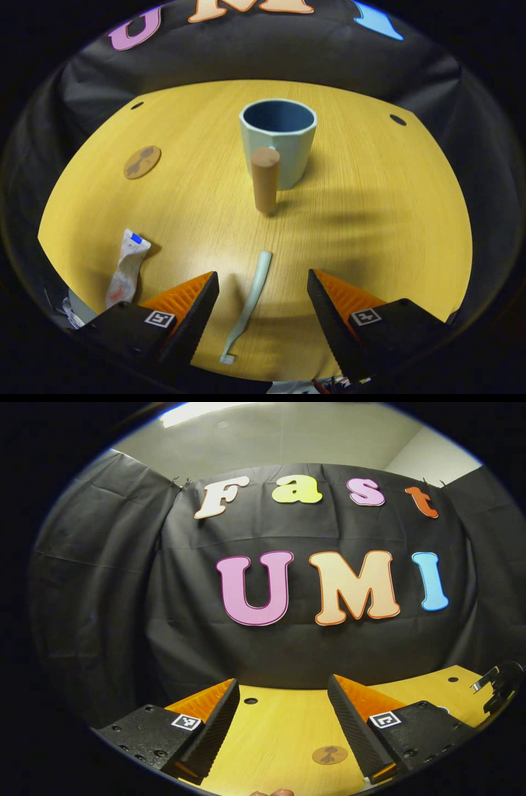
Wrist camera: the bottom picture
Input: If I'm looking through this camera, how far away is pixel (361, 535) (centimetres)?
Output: 56.9 cm
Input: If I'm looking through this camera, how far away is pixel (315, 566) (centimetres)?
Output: 60.1 cm
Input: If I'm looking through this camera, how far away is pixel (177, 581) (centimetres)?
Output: 72.2 cm
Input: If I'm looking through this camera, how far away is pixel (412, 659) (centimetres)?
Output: 49.4 cm
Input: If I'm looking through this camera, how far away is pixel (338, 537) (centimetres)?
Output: 59.2 cm
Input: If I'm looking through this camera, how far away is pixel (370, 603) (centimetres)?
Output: 56.2 cm
